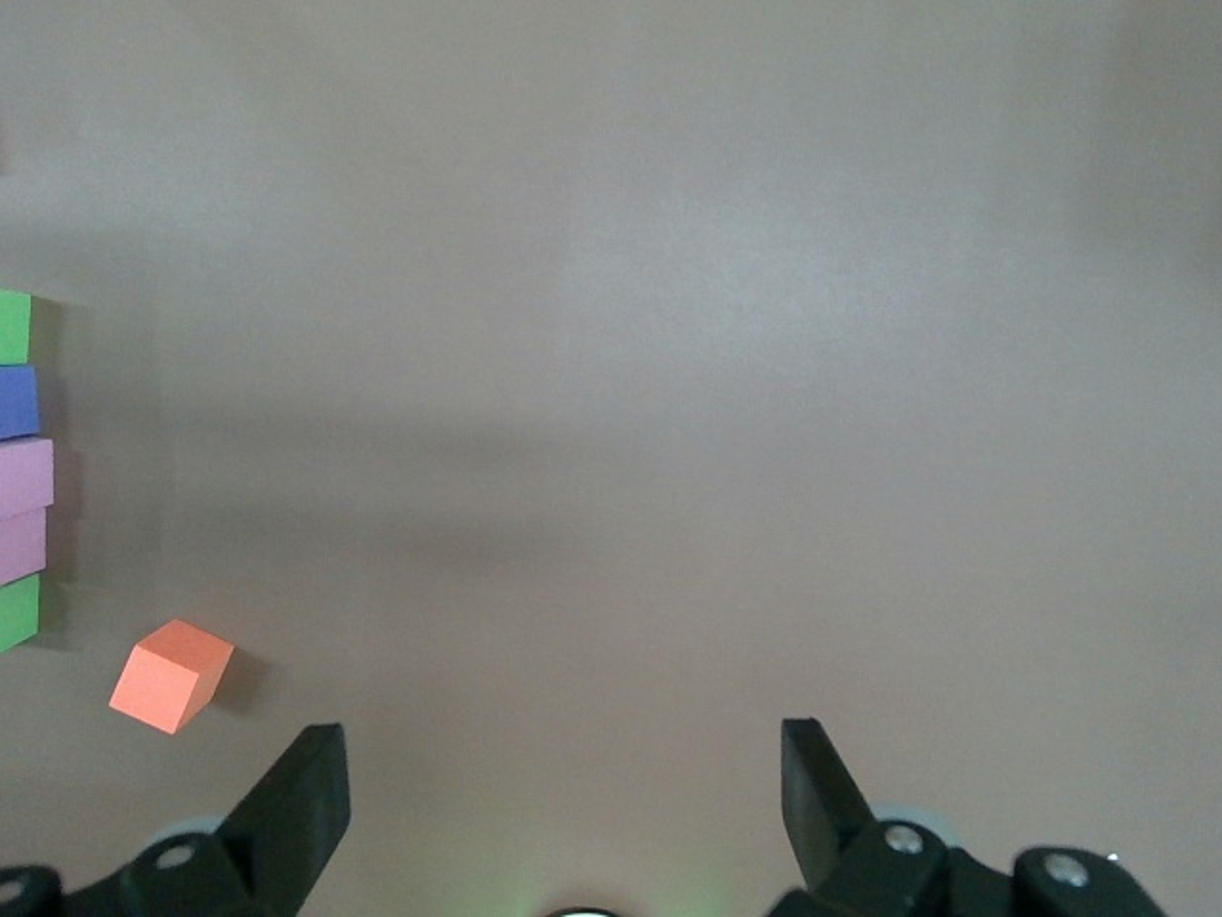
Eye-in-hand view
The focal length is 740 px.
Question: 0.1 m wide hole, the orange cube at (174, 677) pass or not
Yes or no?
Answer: yes

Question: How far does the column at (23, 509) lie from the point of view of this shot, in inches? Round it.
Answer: 25 in

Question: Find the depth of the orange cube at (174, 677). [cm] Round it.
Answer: 63 cm

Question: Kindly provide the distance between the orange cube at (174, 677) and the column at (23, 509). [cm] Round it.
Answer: 20 cm

